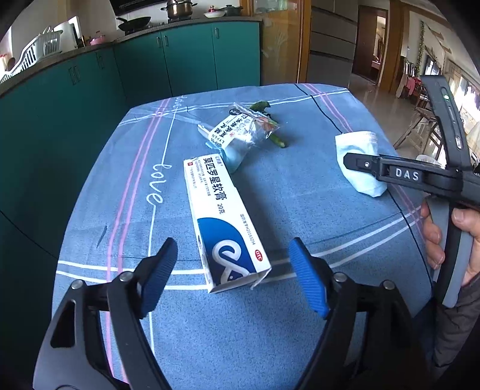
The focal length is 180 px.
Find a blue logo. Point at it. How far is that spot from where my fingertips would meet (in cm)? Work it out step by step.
Where the fingertips would meet: at (232, 241), depth ~ 13.1 cm
Blue logo: at (229, 259), depth ~ 11.4 cm
Ahead = object depth - fingertip depth = 11.4 - 13.1 = -1.7 cm
Right of the fingertips ~ -0.2 cm
Down from the fingertips ~ 0.8 cm
Total distance = sqrt(ahead**2 + right**2 + down**2) = sqrt((-1.7)**2 + (-0.2)**2 + 0.8**2) = 1.9 cm
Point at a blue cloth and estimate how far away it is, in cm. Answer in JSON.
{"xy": [237, 339], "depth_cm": 10.3}
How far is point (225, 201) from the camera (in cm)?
15.0
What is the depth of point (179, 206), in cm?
18.4
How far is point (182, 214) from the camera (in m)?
0.18
